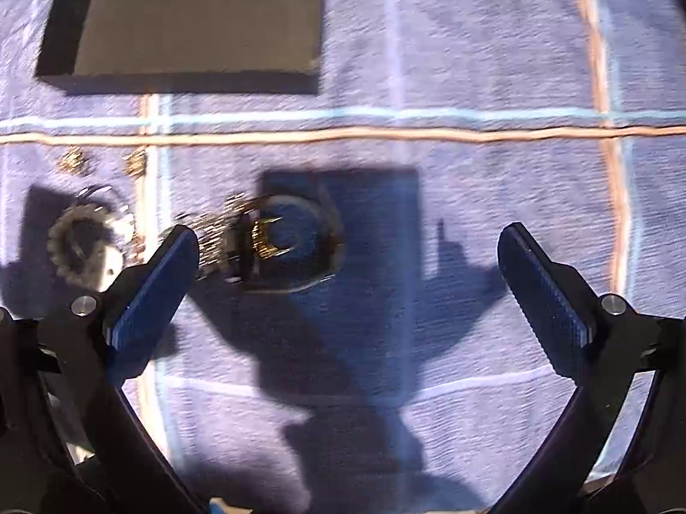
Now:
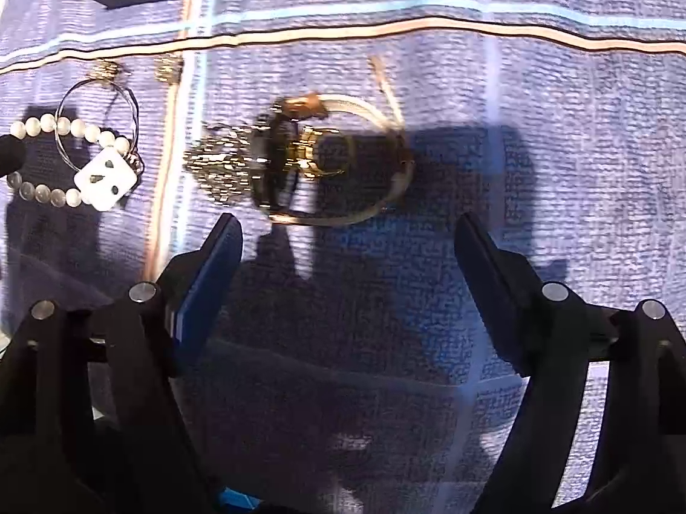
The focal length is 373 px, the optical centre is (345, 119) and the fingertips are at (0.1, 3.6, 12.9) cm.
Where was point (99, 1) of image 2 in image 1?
[58, 87]
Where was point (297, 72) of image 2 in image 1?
[246, 170]
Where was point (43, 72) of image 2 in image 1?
[7, 150]
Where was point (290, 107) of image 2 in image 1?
[245, 203]
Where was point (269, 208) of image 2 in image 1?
[235, 280]
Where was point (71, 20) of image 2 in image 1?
[31, 102]
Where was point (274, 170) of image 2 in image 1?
[238, 254]
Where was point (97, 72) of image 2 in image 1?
[65, 158]
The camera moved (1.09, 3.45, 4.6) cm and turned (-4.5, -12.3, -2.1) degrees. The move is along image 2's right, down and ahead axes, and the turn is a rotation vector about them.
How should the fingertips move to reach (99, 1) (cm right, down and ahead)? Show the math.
Match in image 1: (58, 87)
Lens distortion: too large to triangulate
Estimated depth ≈ 20.4 cm
Right of the camera ≈ -16.8 cm
Down from the camera ≈ -8.1 cm
Offset = (right, down, depth) − fingertips = (-16.8, -8.1, 20.4) − (0.1, 3.6, 12.9) = (-16.9, -11.7, 7.5) cm
Between the fingers? no
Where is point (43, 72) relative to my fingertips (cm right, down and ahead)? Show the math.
Match in image 1: (7, 150)
Lens distortion: too large to triangulate
Estimated depth ≈ 22.1 cm
Right of the camera ≈ -23.9 cm
Down from the camera ≈ -3.8 cm
Offset = (right, down, depth) − fingertips = (-23.9, -3.8, 22.1) − (0.1, 3.6, 12.9) = (-24.0, -7.4, 9.2) cm
Between the fingers? no
